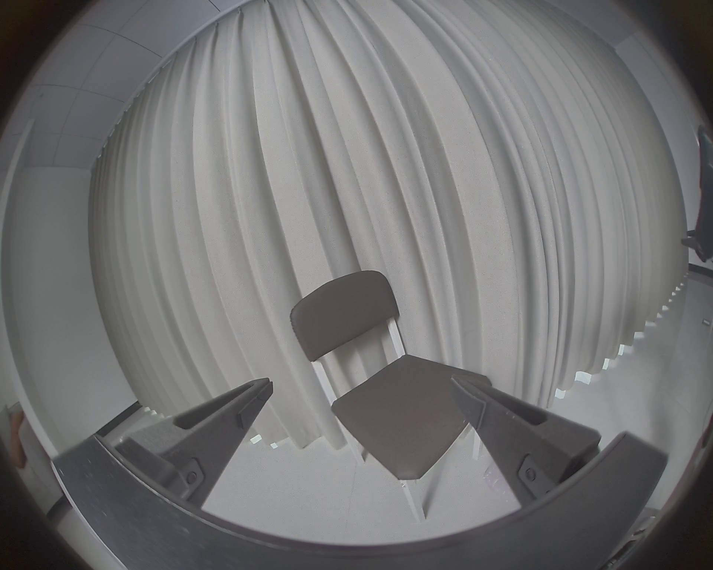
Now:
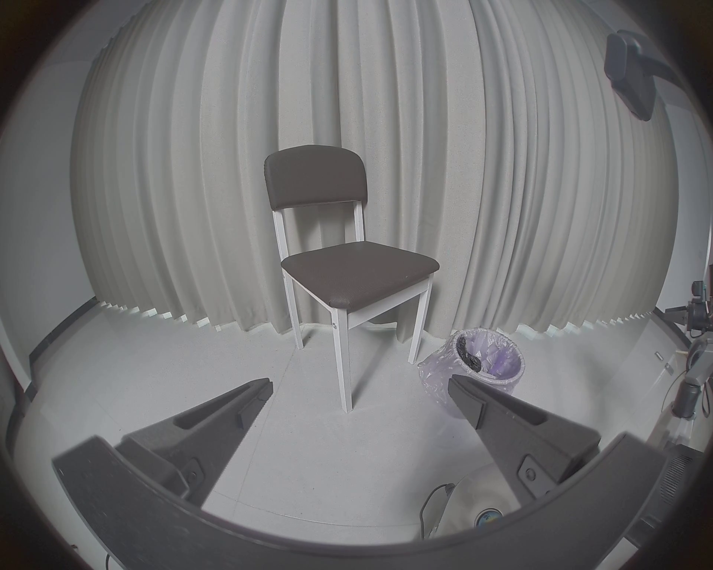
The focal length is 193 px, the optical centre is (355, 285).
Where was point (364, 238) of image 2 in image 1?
[405, 351]
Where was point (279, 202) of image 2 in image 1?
[315, 353]
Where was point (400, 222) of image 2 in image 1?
[438, 330]
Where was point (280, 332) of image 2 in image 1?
[337, 448]
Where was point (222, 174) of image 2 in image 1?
[248, 317]
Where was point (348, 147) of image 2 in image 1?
[366, 265]
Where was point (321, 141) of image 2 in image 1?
[338, 266]
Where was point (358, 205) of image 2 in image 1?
[391, 321]
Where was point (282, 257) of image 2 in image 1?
[330, 400]
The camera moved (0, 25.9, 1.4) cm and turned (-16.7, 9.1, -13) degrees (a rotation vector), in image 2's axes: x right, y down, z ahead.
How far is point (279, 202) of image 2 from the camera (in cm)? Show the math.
Match in image 1: (315, 353)
Lens distortion: too large to triangulate
Estimated depth ≈ 54.5 cm
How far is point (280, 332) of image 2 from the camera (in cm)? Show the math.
Match in image 1: (337, 448)
Lens distortion: too large to triangulate
Estimated depth ≈ 91.3 cm
